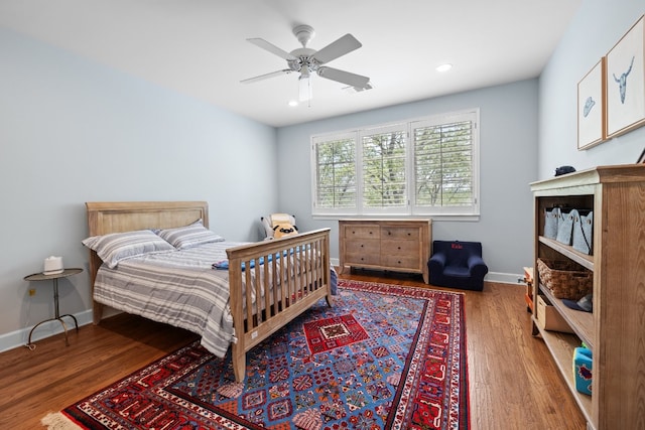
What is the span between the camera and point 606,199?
1110 millimetres

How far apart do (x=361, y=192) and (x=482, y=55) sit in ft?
7.96

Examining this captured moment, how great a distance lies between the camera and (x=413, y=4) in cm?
214

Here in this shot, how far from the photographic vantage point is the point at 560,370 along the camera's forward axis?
160 cm

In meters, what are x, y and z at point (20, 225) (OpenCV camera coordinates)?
(-2.57, 0.09, 2.40)

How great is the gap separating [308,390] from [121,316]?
2.45 metres

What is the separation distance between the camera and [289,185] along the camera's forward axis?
5445 mm

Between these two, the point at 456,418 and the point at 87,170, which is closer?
the point at 456,418

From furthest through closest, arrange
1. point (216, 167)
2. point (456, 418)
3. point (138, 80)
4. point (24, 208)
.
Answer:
point (216, 167) → point (138, 80) → point (24, 208) → point (456, 418)

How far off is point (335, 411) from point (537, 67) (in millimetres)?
4022

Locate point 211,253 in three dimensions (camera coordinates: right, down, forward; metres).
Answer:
(-1.14, 0.39, 2.87)

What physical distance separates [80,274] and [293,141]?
373 cm

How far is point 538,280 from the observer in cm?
222

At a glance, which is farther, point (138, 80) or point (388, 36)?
point (138, 80)

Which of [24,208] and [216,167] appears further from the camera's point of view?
[216,167]

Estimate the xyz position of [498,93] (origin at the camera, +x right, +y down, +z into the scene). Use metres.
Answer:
(2.31, -1.60, 3.70)

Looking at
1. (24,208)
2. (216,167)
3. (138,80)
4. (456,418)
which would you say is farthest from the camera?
(216,167)

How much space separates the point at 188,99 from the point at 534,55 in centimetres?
414

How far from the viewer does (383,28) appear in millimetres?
2426

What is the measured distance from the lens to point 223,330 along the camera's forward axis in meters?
1.78

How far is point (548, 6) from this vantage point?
2.19 m

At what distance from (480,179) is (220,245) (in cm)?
351

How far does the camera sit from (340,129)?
16.0ft
